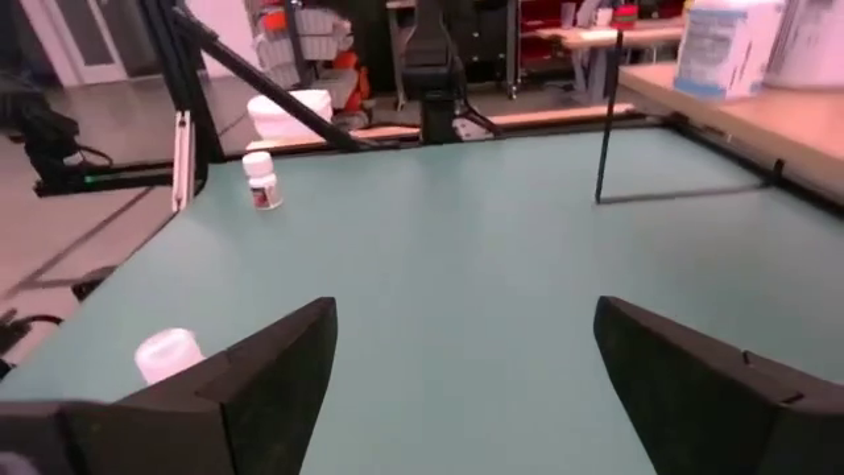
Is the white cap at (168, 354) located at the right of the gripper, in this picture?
No.
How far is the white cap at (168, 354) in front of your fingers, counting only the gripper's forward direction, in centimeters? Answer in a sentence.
The axial distance from the jaws to the white cap at (168, 354) is 11.3 cm.
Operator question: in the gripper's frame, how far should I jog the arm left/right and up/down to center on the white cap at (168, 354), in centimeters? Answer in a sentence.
In gripper coordinates, pointing the fingers straight at the white cap at (168, 354) calls for a shift of 16.2 cm to the left and 9.5 cm down.
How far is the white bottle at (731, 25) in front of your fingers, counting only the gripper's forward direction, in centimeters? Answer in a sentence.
Projected onto the approach axis, the distance from the fingertips to the white bottle at (731, 25) comes to 20.5 cm.
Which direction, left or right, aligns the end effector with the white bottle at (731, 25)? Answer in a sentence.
The side of the gripper that the white bottle at (731, 25) is on is the right.
